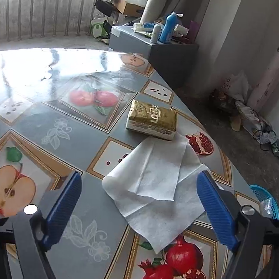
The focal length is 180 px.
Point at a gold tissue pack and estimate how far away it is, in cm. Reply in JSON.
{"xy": [152, 120], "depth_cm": 26.6}
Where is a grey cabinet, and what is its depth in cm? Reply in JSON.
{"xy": [163, 49], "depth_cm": 94.2}
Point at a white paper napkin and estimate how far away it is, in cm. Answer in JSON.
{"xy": [154, 183], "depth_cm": 22.4}
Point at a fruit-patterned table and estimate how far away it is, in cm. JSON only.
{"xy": [26, 119], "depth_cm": 24.3}
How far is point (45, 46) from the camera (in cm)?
151.0
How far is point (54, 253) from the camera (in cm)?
13.4
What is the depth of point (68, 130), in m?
0.251
